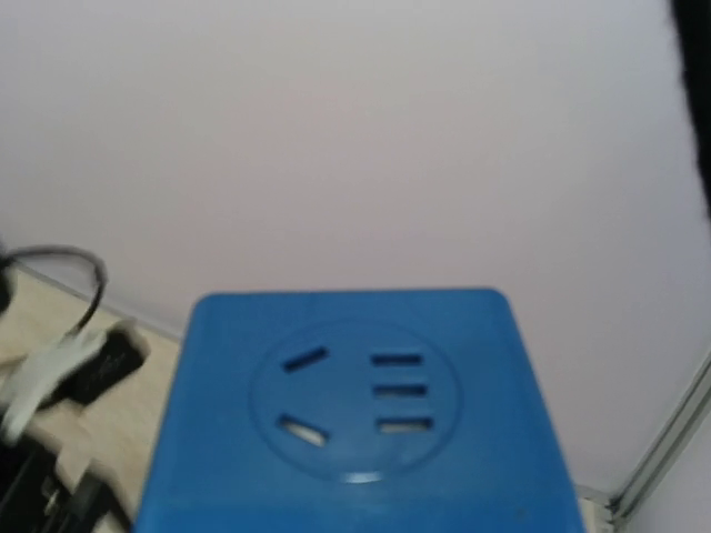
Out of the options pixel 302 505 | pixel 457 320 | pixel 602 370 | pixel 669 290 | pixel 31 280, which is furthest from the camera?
pixel 31 280

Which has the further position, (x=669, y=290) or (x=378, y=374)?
(x=669, y=290)

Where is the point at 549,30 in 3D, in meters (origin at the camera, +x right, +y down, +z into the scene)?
(0.216, -0.255, 0.567)

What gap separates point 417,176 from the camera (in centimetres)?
66.6

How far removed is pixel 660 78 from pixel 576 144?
0.119 meters

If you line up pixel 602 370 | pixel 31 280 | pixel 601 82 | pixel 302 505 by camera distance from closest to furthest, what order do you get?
pixel 302 505 < pixel 601 82 < pixel 602 370 < pixel 31 280

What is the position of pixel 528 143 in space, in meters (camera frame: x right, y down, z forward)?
(0.202, -0.139, 0.618)

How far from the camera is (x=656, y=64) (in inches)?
21.60

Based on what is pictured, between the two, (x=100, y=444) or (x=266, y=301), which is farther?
(x=100, y=444)

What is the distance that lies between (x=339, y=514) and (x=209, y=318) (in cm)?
4.2

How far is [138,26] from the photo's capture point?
2.253ft

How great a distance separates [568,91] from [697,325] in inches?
13.07

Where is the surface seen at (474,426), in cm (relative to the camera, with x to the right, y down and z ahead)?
(1.7, 2.2, 7.7)

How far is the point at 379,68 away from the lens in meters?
0.631

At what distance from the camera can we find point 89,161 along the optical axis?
78.2 centimetres

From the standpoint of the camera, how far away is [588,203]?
0.623 m

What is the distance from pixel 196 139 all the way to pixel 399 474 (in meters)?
0.714

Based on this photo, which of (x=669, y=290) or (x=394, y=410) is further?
(x=669, y=290)

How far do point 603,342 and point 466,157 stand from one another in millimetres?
293

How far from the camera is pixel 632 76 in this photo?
0.560 m

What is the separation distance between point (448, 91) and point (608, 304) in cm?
32.3

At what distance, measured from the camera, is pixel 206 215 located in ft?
2.503

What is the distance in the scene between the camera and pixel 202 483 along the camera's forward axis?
2.72 inches
